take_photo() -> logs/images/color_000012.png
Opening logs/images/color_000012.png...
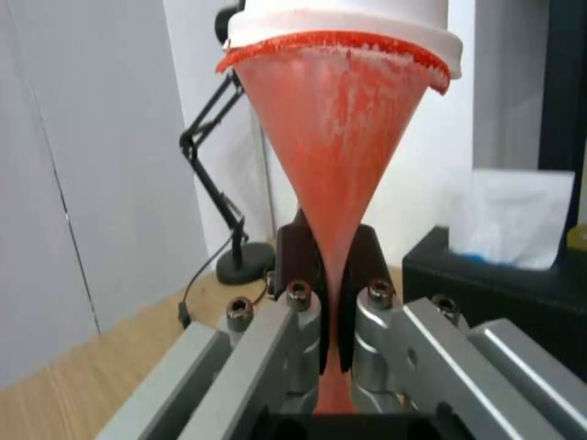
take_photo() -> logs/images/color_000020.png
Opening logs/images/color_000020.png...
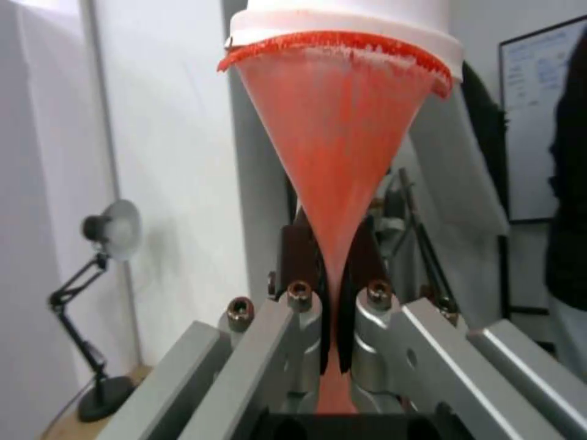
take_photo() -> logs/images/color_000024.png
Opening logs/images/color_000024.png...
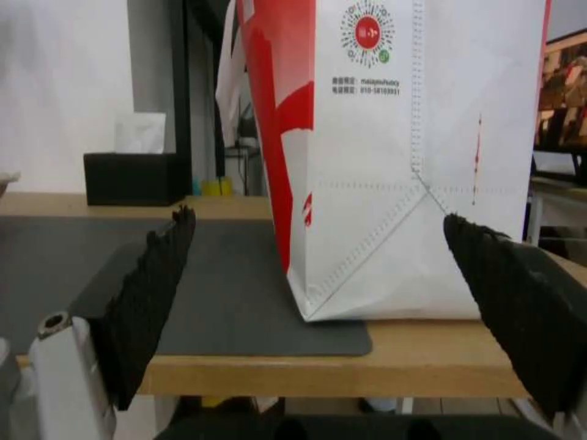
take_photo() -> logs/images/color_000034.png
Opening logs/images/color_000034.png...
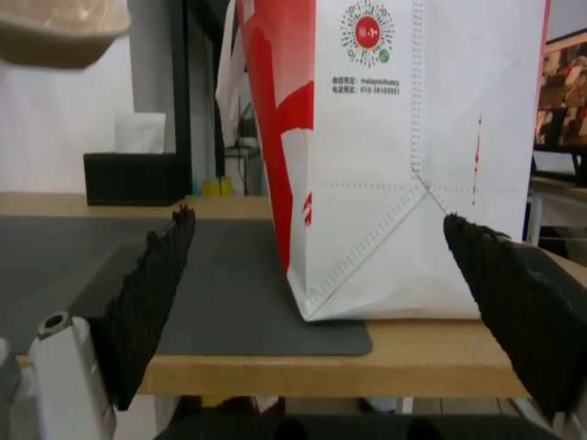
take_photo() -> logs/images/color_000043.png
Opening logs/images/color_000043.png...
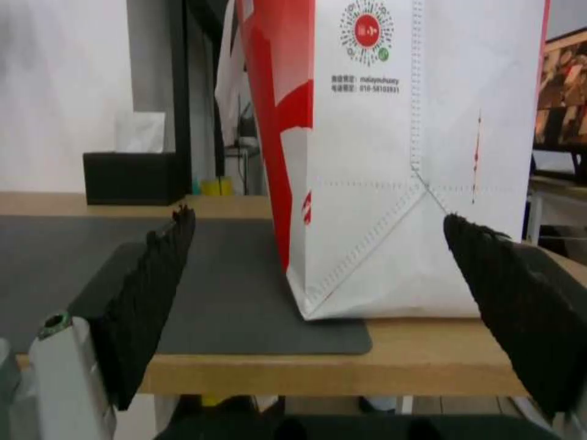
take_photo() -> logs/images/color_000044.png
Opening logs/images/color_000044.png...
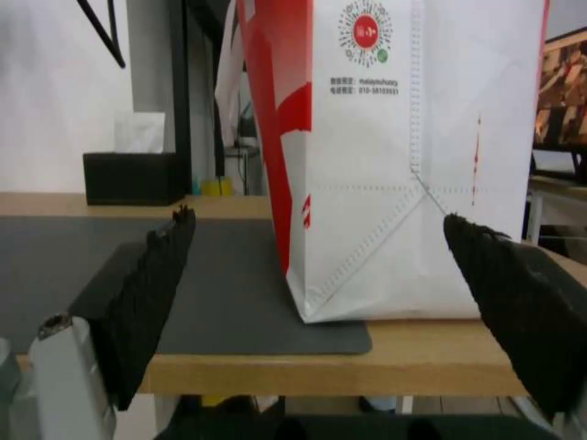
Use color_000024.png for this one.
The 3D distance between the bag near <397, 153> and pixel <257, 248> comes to 26.8 cm.
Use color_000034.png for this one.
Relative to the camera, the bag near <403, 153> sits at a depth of 25.3 cm.
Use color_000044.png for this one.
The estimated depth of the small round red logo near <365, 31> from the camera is 24.4 cm.
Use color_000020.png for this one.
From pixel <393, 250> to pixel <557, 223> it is 100.5 cm.
